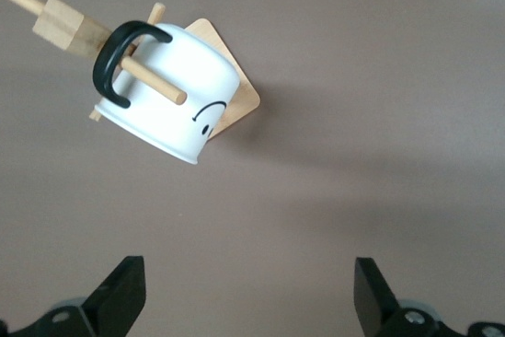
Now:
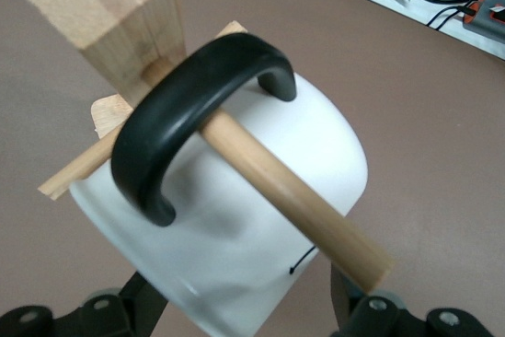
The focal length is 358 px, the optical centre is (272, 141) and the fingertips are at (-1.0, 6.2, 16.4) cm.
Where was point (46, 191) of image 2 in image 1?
[92, 117]
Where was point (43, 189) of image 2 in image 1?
[91, 116]
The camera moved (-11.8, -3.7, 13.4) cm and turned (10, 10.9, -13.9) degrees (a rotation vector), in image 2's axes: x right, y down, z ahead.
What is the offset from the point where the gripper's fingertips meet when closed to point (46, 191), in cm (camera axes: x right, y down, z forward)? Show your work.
In image 1: (92, 117)
Lens distortion: small
With the camera's turn undone = (92, 117) rotated by (-10, -10.9, 13.9) degrees = (4, 124)
Disparity in y = 124 - 191 = -67 px
Pixels from centre = 124 - 141 = -17 px
Depth = (focal length × move down - pixels from centre × move ahead) / disparity = (358 × (-3.7) - (-17) × 13.4) / (-67) = (-1324.6 - (-227.8)) / (-67) = -1096.8 / (-67) = 16.4 cm
Right of the camera = (x - centre x) × depth / focal length = (46 - 272) × 16.4 / 358 = -10.4 cm
Down from the camera = (y - centre y) × depth / focal length = (191 - 141) × 16.4 / 358 = 2.3 cm
From the fingertips = (right, down, depth) - fingertips = (-10.4, 2.3, 16.4) - (-1.0, 6.2, 16.4) = (-9.4, -3.9, 0.0) cm
Would closing now pinch that exact spot? no
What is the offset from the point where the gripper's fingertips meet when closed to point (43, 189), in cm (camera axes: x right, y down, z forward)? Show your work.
In image 1: (91, 116)
Lens distortion: small
With the camera's turn undone = (91, 116) rotated by (-10, -10.9, 13.9) degrees = (3, 122)
Disparity in y = 122 - 189 = -67 px
Pixels from centre = 122 - 141 = -19 px
Depth = (focal length × move down - pixels from centre × move ahead) / disparity = (358 × (-3.7) - (-19) × 13.4) / (-67) = (-1324.6 - (-254.6)) / (-67) = -1070 / (-67) = 16.0 cm
Right of the camera = (x - centre x) × depth / focal length = (43 - 272) × 16.0 / 358 = -10.2 cm
Down from the camera = (y - centre y) × depth / focal length = (189 - 141) × 16.0 / 358 = 2.1 cm
From the fingertips = (right, down, depth) - fingertips = (-10.2, 2.1, 16.0) - (-1.0, 6.2, 16.4) = (-9.2, -4.1, -0.4) cm
Would closing now pinch that exact spot? no
